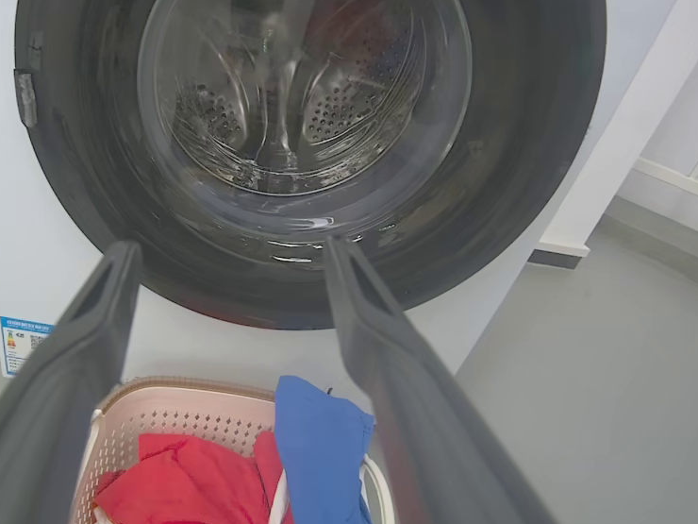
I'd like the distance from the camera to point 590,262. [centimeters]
Estimated at 150.4 cm.
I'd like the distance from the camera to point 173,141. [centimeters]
Estimated at 44.3 cm.
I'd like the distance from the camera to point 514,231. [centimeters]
Estimated at 48.4 cm.
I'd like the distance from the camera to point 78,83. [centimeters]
Estimated at 34.8 cm.
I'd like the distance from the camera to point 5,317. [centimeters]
Estimated at 50.4 cm.
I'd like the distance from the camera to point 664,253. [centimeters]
Estimated at 168.3 cm.
